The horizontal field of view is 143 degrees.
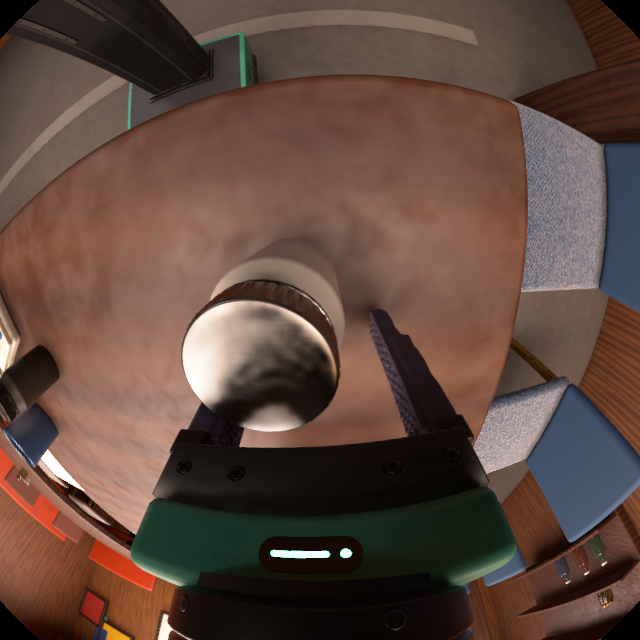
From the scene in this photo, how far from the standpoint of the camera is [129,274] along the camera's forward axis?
0.161 meters

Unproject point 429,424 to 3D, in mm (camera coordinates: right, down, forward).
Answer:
(35, 33, 72)

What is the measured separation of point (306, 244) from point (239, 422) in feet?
0.315

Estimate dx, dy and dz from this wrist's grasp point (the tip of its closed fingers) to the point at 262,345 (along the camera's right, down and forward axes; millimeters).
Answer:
(-15, 3, -103)

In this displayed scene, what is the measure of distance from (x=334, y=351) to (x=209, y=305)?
0.035m

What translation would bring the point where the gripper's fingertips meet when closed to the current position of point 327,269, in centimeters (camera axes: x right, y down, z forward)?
(0.4, -2.6, -5.6)

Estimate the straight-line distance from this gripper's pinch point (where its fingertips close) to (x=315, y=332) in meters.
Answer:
0.105

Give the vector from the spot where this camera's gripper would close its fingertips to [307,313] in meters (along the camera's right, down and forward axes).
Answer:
(-0.003, -0.006, -0.104)

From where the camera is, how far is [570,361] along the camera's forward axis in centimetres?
110.5

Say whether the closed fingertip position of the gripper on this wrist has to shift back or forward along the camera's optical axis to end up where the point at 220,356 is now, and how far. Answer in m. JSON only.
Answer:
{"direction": "back", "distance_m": 0.101}

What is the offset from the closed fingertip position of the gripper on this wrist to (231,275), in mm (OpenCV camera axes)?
(-31, -20, -82)

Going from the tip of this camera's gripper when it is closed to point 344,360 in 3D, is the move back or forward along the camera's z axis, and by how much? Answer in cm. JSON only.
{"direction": "forward", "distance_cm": 2.2}

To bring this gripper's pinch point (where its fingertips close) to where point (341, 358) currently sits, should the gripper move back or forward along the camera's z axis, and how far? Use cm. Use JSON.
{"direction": "forward", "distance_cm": 2.2}

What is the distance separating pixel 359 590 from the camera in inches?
0.85

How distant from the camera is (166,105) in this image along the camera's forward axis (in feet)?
1.484

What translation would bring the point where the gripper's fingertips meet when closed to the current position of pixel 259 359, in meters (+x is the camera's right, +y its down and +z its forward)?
(-0.016, 0.007, -0.101)

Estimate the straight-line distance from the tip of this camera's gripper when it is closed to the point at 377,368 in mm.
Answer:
62

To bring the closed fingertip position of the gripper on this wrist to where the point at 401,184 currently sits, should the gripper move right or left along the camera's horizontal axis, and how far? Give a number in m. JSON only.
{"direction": "right", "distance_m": 0.051}

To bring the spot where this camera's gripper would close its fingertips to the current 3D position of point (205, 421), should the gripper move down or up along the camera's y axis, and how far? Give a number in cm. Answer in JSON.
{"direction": "down", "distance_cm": 3.3}

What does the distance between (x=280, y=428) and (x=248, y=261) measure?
0.192 feet
